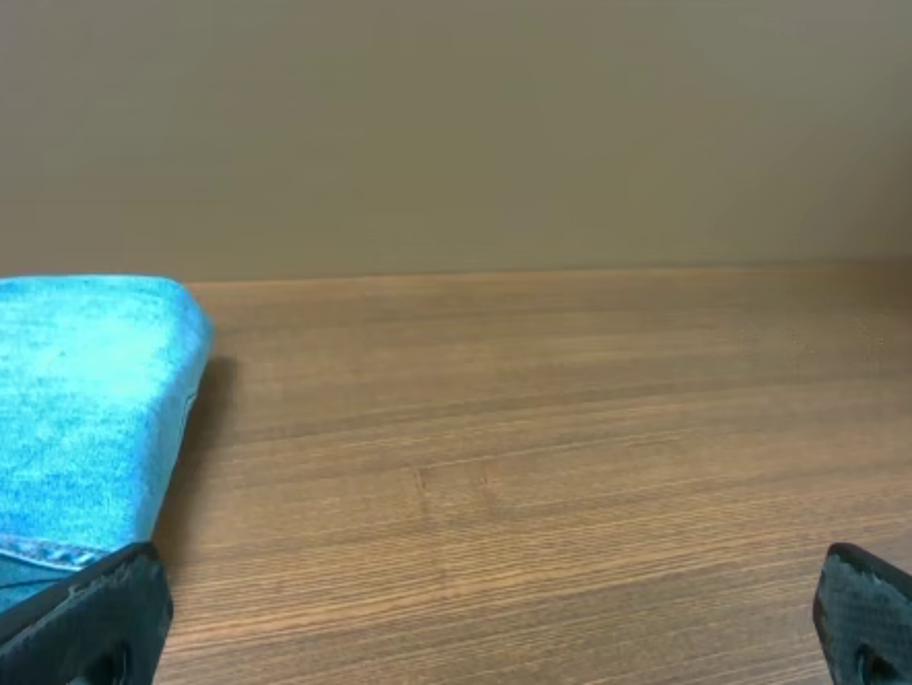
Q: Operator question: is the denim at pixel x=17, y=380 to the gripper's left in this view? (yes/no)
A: Yes
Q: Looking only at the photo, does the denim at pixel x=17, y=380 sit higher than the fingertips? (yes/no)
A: Yes
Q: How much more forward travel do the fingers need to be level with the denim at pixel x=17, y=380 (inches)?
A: 8.9
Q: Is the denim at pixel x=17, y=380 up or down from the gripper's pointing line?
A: down
